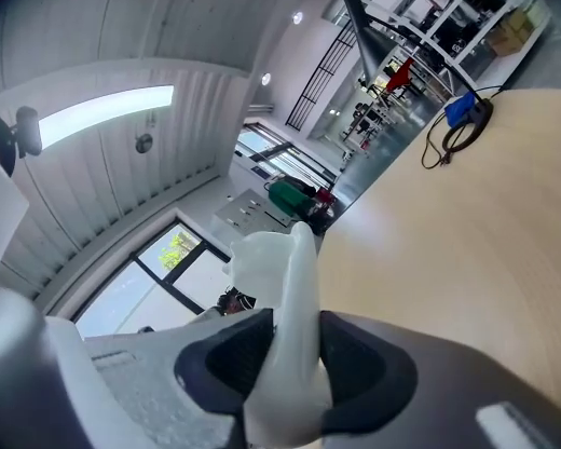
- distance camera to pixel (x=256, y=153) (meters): 4.65
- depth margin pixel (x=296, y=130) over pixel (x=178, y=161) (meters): 3.25
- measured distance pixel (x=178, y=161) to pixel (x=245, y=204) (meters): 1.24
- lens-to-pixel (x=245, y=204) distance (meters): 2.38
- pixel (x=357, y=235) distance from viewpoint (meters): 0.60
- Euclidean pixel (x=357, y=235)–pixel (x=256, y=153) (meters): 4.69
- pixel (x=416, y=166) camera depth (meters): 0.45
